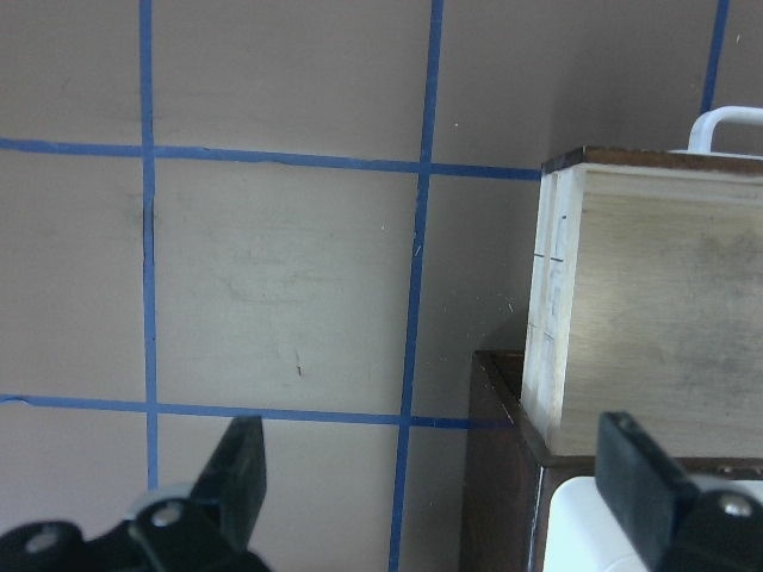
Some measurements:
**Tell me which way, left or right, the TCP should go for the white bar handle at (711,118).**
Right.

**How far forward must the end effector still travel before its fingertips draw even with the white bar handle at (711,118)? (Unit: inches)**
Roughly 8 inches.

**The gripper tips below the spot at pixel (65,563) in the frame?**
No.

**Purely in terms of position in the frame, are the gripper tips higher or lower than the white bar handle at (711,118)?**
Lower.

